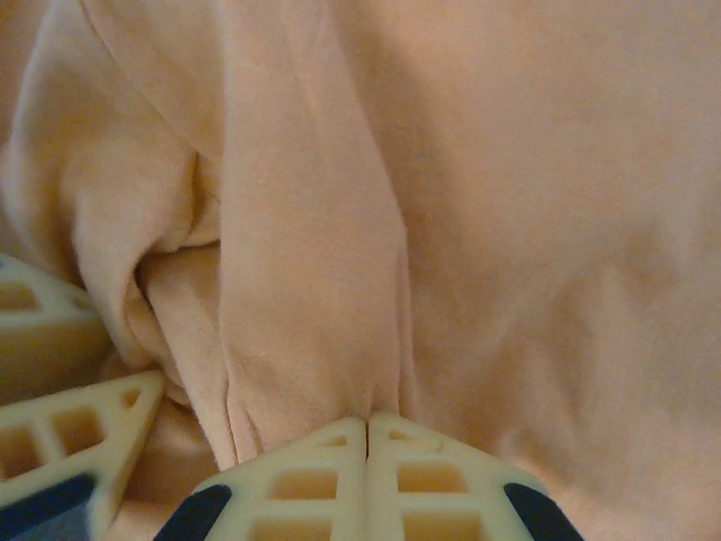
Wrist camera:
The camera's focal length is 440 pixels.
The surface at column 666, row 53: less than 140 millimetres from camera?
yes
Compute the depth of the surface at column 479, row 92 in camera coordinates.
97 millimetres
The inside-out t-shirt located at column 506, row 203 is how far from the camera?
98 millimetres
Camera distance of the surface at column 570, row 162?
98 millimetres
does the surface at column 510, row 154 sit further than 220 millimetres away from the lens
no
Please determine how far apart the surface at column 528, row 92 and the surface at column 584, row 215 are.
30 millimetres
